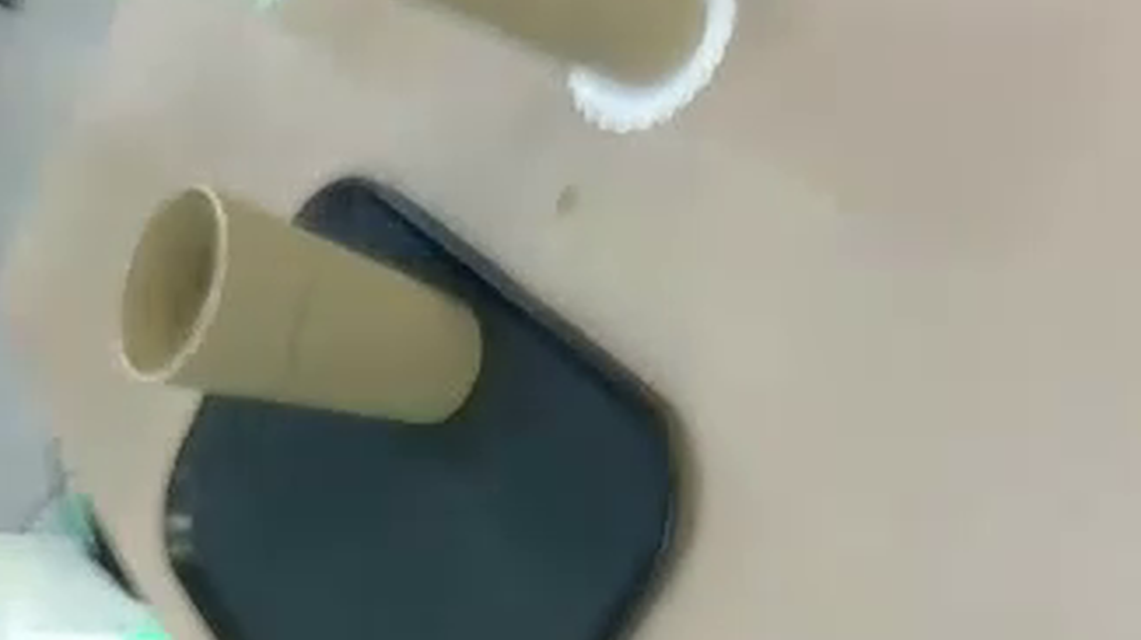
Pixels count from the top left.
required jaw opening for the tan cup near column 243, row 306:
70 mm.
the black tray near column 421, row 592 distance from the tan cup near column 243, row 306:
175 mm.
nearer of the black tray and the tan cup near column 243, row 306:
The tan cup.
